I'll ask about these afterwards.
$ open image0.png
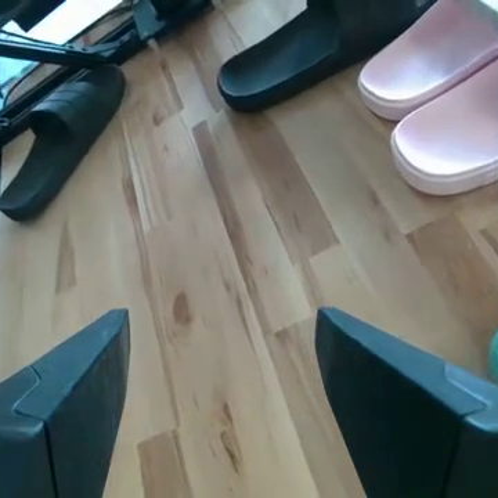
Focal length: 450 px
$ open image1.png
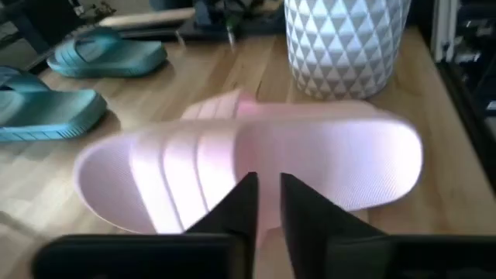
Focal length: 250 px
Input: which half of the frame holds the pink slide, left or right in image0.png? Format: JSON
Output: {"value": "right"}
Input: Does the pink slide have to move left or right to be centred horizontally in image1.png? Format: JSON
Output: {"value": "right"}
